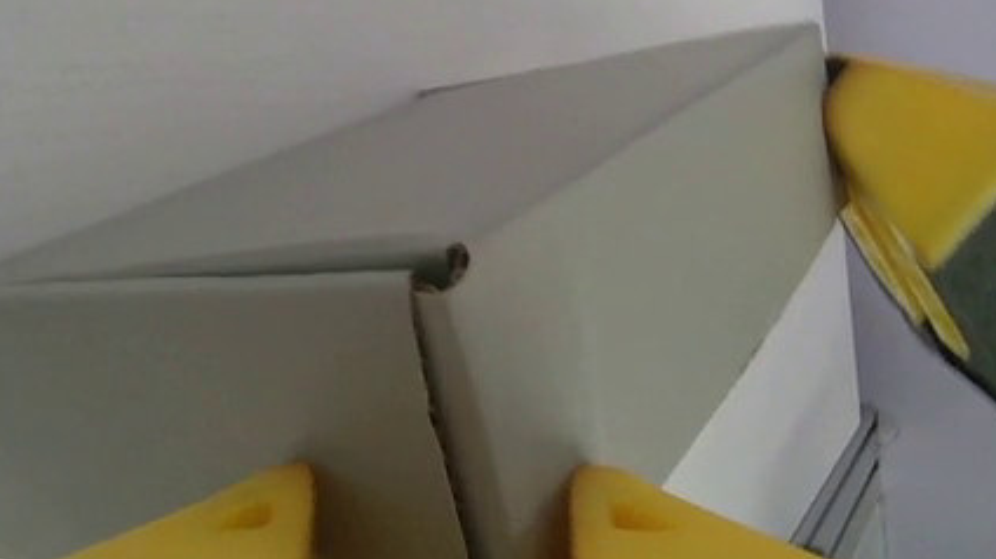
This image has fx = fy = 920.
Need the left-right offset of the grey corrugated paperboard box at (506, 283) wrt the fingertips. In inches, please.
right 0.3 in

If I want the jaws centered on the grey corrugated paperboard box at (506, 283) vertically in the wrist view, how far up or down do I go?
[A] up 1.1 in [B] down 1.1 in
A

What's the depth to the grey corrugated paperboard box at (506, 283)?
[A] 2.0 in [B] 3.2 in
B

